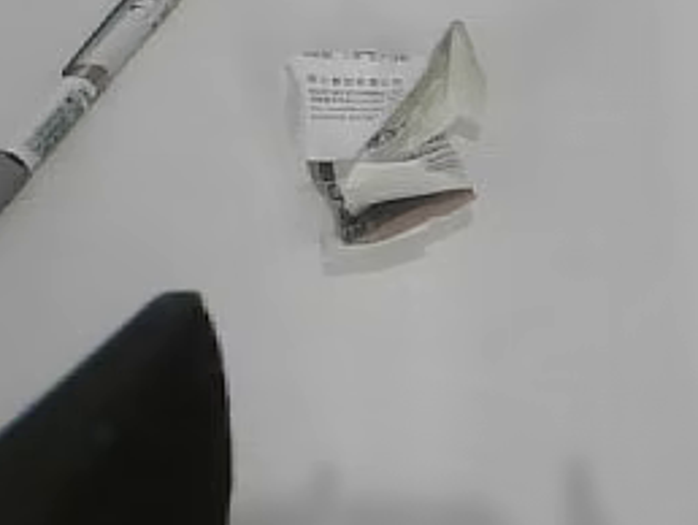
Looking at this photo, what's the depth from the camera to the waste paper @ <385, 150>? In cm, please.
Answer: 39.7
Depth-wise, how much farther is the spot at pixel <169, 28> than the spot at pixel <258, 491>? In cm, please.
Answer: 8.7
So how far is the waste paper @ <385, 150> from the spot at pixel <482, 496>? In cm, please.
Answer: 10.6
